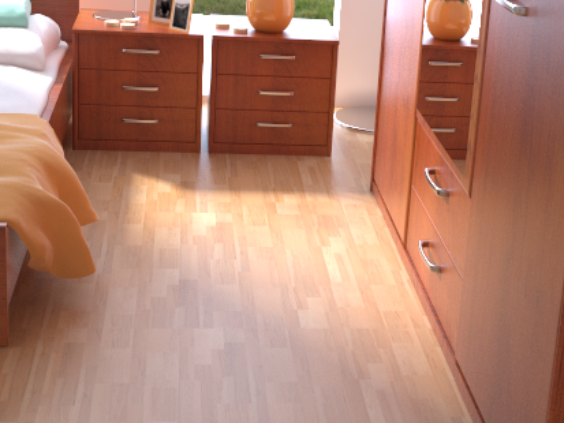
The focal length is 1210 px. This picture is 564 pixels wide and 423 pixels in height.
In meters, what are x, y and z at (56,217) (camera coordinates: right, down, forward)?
(-0.54, 0.01, 2.98)

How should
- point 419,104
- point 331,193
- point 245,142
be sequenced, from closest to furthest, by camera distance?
point 419,104 < point 331,193 < point 245,142

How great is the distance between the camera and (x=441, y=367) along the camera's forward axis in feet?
9.30

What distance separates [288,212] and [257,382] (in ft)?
3.68

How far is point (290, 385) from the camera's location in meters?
2.73

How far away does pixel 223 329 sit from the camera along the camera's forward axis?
9.79 ft

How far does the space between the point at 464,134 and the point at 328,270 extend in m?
0.80

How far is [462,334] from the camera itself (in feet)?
8.90

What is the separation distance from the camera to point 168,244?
11.4ft

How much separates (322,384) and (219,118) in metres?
1.73

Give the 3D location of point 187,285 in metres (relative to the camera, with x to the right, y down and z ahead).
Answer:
(-0.24, 0.19, 3.22)

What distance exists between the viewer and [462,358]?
2708 mm

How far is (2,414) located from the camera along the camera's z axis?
2.57 metres

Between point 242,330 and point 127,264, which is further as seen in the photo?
point 127,264

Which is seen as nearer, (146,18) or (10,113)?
(10,113)

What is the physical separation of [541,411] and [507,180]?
478 mm

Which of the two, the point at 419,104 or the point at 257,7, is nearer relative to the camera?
the point at 419,104

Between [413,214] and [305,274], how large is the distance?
34cm

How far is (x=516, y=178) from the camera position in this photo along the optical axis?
7.50ft

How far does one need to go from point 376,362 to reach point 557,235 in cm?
91

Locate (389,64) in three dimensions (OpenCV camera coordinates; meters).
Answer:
(0.33, -0.45, 3.71)

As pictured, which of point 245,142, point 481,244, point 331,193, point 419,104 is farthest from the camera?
point 245,142

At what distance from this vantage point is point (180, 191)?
12.9 feet
